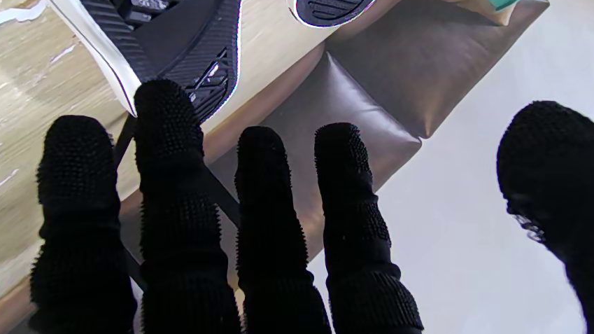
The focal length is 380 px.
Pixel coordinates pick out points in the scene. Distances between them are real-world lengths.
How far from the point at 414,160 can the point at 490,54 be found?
0.231 meters

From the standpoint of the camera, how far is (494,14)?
658 mm

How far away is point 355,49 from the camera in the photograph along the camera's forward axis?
0.595 metres

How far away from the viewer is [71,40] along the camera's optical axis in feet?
0.581

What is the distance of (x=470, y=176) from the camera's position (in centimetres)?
58.2

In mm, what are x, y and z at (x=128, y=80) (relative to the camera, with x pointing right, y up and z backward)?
(-66, 34, -142)

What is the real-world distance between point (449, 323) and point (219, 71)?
0.482m

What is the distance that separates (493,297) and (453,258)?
71 mm

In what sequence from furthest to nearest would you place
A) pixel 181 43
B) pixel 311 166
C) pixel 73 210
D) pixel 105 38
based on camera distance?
pixel 311 166, pixel 181 43, pixel 105 38, pixel 73 210

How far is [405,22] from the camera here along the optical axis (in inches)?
24.47

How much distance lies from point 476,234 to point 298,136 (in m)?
0.282

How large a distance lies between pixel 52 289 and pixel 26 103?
0.511ft

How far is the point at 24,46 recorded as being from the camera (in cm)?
15.7

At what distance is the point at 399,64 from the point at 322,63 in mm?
122

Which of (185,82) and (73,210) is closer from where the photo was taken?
(73,210)

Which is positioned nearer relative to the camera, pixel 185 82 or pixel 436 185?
pixel 185 82

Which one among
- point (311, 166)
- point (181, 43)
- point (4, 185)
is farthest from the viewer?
point (311, 166)

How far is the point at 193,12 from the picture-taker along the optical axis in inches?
5.42

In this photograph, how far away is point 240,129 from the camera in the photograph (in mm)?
530

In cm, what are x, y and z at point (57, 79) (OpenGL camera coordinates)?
(-12.8, 4.7, -19.1)

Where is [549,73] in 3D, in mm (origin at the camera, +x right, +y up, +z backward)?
(407, 153, -647)

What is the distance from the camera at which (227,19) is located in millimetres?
159

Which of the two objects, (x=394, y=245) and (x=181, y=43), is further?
(x=394, y=245)
